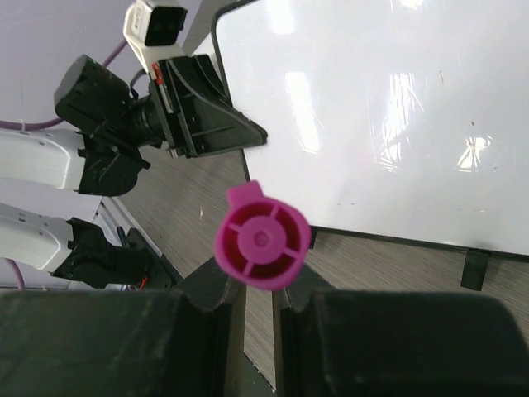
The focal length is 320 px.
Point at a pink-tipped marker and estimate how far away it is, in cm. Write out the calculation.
Position in the image: (263, 236)
Edge pixels: (221, 225), (308, 247)
Apparent size = sqrt((308 - 221)^2 + (247 - 225)^2) = 90 px
Actual size: about 1.9 cm
Depth = focal length * actual size / apparent size = 320 * 1.9 / 90 = 6.8 cm
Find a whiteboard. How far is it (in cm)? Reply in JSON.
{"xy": [390, 103], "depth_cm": 22.5}
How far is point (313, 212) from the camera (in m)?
0.305
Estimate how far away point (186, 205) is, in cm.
53.3
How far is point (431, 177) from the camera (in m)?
0.227
